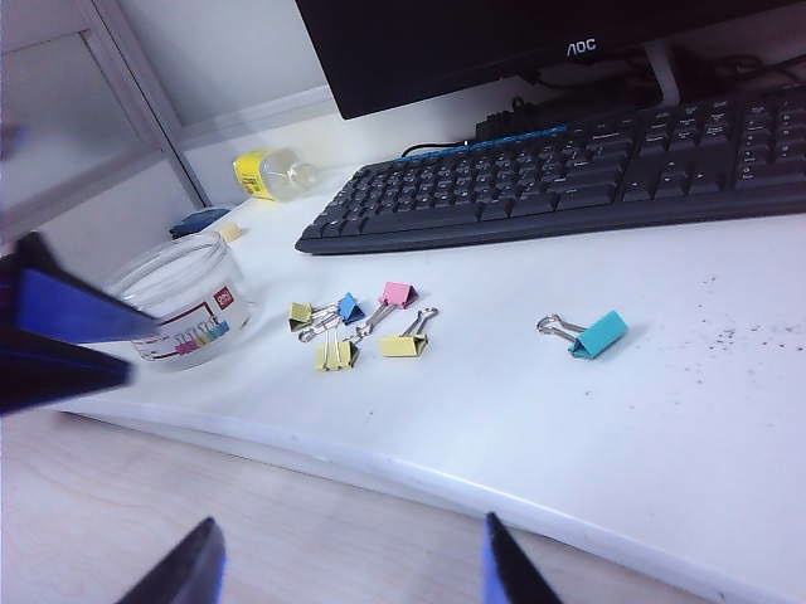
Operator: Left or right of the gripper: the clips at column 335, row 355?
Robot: left
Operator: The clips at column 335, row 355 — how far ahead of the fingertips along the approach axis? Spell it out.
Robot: two hundred twenty-six millimetres
